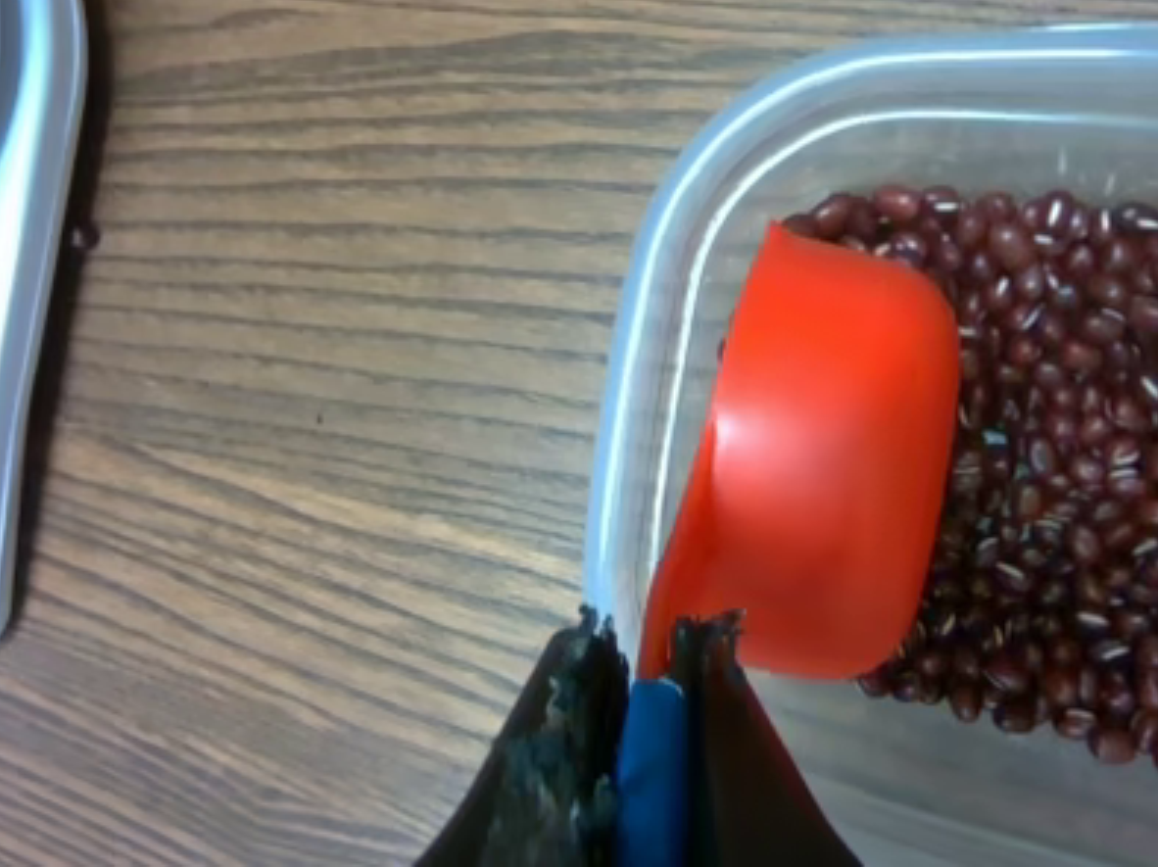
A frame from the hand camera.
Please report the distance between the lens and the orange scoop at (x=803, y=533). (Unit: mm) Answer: 113 mm
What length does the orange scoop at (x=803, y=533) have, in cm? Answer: 5.5 cm
